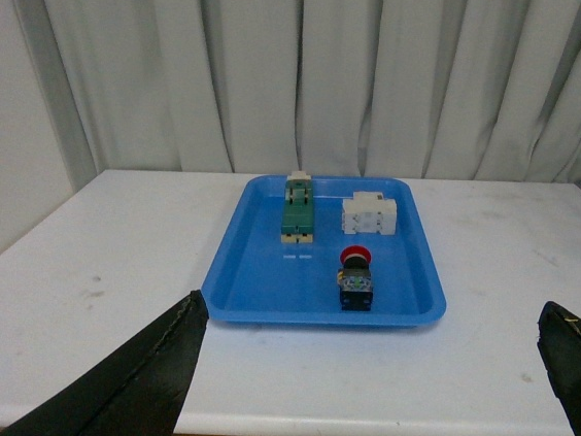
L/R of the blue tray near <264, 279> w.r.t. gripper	left
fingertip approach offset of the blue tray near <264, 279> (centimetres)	32
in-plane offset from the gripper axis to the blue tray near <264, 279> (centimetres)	left: 9 and down: 26
